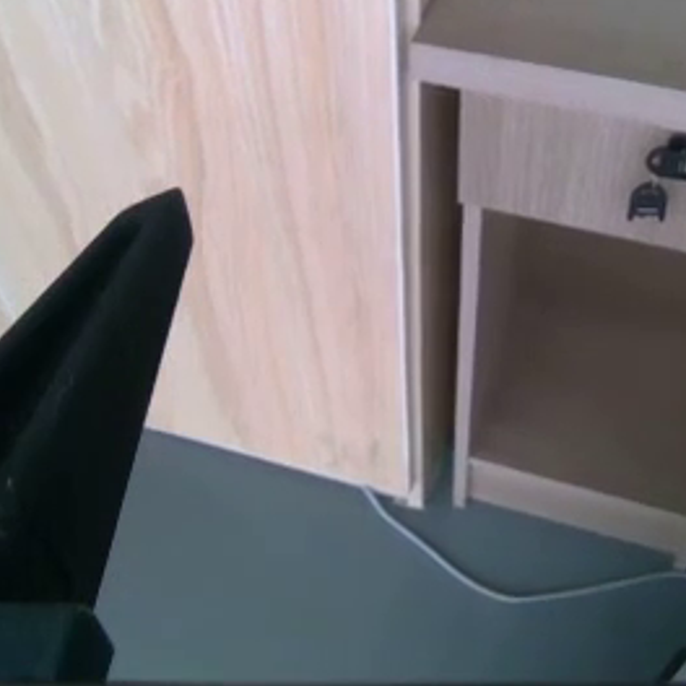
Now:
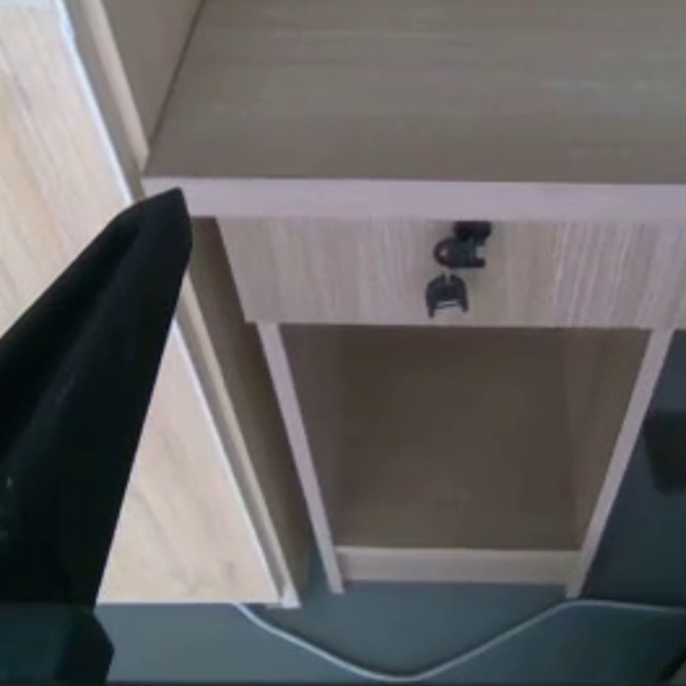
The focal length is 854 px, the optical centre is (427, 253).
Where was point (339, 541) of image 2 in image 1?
[474, 453]
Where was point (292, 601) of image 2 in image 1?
[417, 501]
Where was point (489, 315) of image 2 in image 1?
[680, 236]
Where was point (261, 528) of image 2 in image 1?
[412, 414]
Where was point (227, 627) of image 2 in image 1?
[353, 513]
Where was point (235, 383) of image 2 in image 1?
[427, 265]
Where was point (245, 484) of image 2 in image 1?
[411, 365]
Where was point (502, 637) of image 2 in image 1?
[605, 586]
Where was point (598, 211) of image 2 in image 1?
out of view
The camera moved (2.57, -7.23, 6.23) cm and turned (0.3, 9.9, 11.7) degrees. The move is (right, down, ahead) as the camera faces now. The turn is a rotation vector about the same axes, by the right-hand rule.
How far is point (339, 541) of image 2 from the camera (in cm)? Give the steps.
In image 1: (474, 453)
Lens distortion: small
Without the rotation = (474, 453) rotated by (-0.3, -9.9, -11.7) degrees = (367, 459)
Parallax in y = 459 - 541 = -82 px
Pixels from centre = 459 - 253 = 206 px
Depth = (focal length * move down - pixels from centre * move ahead) / parallax = (854 * (-7.23) - 206 * 6.23) / (-82) = (-6174.42 - 1283.38) / (-82) = -7457.8 / (-82) = 90.9 cm
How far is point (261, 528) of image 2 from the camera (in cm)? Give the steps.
In image 1: (412, 414)
Lens distortion: small
Without the rotation = (412, 414) rotated by (-0.3, -9.9, -11.7) degrees = (298, 436)
Parallax in y = 436 - 528 = -92 px
Pixels from centre = 436 - 253 = 183 px
Depth = (focal length * move down - pixels from centre * move ahead) / parallax = (854 * (-7.23) - 183 * 6.23) / (-92) = (-6174.42 - 1140.09) / (-92) = -7314.51 / (-92) = 79.5 cm
